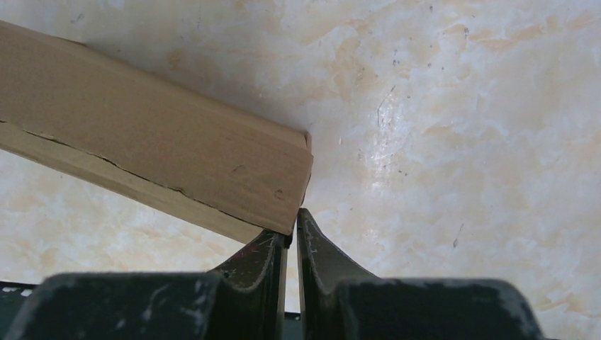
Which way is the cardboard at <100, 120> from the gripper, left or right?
left

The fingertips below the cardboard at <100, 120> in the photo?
yes

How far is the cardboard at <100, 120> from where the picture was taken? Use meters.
around 0.132m

